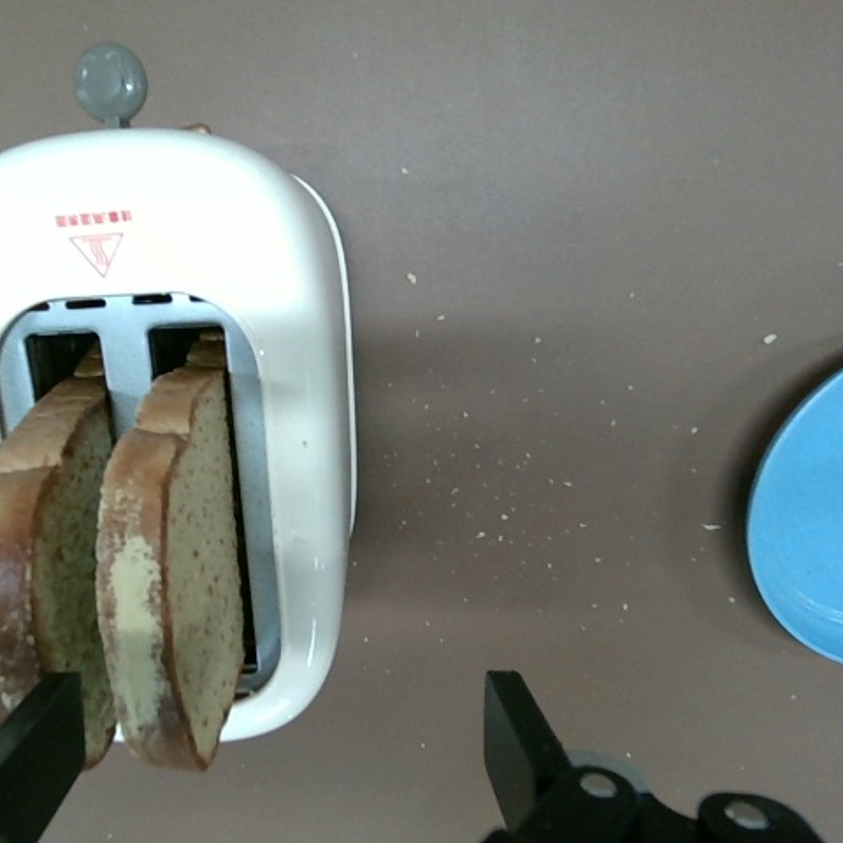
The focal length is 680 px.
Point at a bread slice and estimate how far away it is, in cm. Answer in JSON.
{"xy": [169, 580], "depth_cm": 16.4}
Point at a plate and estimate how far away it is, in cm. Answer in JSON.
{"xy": [817, 508], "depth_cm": 37.8}
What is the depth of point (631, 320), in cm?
36.6
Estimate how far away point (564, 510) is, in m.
0.40
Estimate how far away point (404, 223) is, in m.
0.36
